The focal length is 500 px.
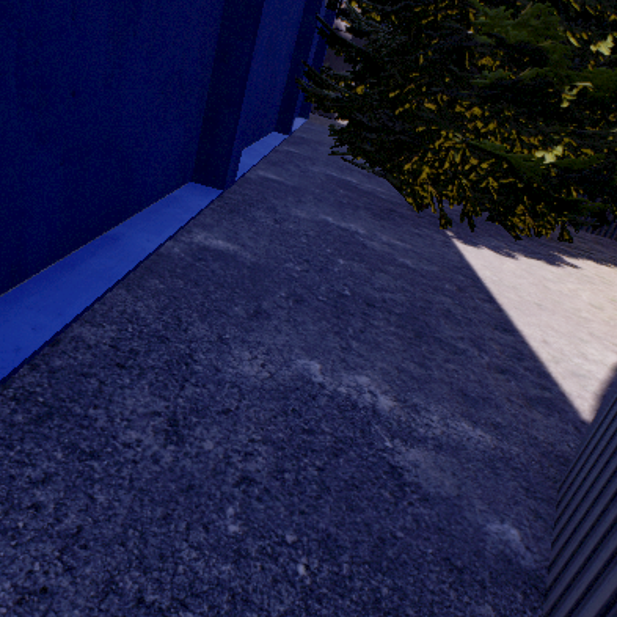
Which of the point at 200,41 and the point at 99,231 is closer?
the point at 99,231

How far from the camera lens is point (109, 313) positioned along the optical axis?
11.8 ft

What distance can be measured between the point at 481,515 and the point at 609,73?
8171mm

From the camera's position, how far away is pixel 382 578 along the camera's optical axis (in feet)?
7.41

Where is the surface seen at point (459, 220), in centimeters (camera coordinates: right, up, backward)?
(336, 197, -1128)

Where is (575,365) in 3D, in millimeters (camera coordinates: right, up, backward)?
(2773, -588, -5279)

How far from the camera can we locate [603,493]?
7.65 feet

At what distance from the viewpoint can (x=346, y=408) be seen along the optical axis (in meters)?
3.37

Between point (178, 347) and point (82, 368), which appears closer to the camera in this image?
point (82, 368)

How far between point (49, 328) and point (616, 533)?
3.15m

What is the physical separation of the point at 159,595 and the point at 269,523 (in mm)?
591

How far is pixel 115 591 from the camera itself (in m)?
1.87

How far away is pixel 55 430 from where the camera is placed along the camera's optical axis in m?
2.48

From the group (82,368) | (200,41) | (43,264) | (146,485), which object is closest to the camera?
(146,485)

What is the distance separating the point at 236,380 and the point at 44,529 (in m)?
1.48

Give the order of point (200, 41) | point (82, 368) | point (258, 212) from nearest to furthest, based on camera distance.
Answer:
point (82, 368), point (200, 41), point (258, 212)

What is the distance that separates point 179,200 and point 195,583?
5.29m

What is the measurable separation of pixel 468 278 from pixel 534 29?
4.00 m

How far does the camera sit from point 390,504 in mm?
2684

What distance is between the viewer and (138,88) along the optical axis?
4596mm

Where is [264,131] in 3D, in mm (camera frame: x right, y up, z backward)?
(-1267, 5059, -14256)

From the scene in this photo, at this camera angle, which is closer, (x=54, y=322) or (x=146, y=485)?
(x=146, y=485)

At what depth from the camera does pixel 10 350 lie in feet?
9.36
